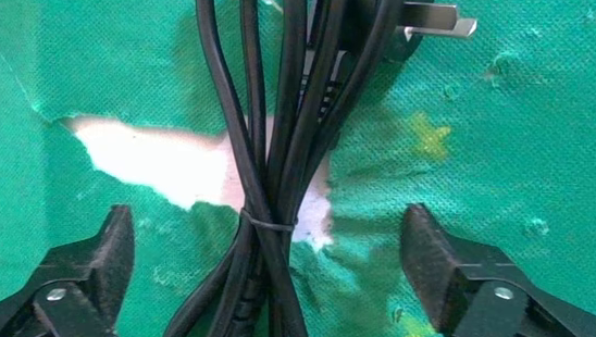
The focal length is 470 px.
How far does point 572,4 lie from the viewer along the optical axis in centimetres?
16.2

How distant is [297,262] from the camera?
0.596 ft

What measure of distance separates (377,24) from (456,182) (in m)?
0.068

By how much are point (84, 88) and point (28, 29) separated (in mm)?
33

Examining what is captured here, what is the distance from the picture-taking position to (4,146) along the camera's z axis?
189 millimetres

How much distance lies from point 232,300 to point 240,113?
63mm

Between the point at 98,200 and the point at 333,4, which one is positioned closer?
the point at 333,4

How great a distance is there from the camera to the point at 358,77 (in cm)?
13.9

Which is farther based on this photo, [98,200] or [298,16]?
[98,200]

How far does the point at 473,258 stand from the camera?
132 millimetres

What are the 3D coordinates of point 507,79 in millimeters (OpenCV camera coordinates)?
(68, -29, 166)

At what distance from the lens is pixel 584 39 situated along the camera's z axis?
16.3 cm

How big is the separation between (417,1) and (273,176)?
0.214 ft

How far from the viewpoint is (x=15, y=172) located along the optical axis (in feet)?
0.623

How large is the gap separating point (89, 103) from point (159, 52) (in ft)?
0.117

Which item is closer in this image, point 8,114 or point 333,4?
point 333,4

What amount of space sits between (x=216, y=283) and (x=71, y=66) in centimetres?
10.3

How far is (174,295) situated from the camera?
19.0 cm

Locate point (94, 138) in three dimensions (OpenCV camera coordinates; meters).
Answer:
(-0.082, -0.012, 0.184)

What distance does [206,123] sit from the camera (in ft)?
0.584

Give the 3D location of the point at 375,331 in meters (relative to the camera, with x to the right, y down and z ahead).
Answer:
(0.029, 0.062, 0.182)
